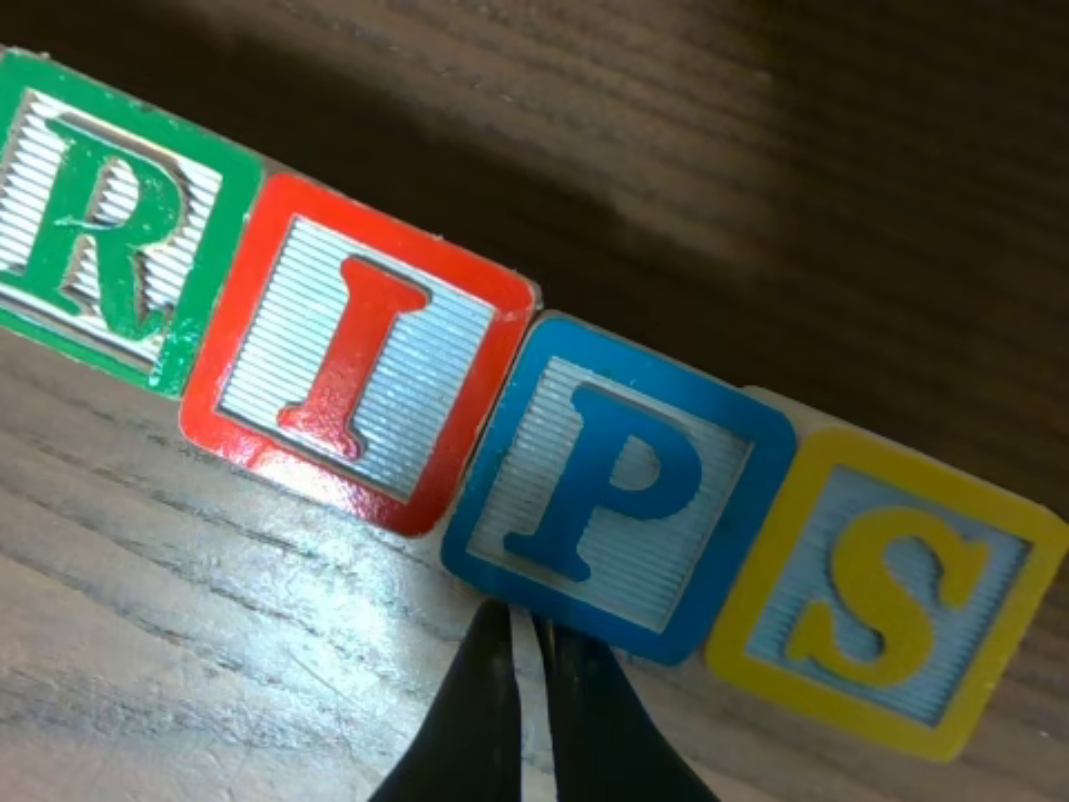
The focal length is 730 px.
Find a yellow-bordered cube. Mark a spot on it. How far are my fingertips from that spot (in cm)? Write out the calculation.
Where the fingertips would meet: at (507, 663), depth ~ 9.5 cm
Yellow-bordered cube: at (905, 558), depth ~ 7.5 cm
Ahead = object depth - fingertip depth = 7.5 - 9.5 = -2.0 cm
Right of the fingertips ~ 4.1 cm
Down from the fingertips ~ -1.8 cm
Straight-line distance = sqrt(ahead**2 + right**2 + down**2) = sqrt((-2.0)**2 + 4.1**2 + (-1.8)**2) = 4.9 cm
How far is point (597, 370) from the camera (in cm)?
7.3
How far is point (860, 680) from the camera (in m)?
0.076
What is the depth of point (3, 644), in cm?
11.4
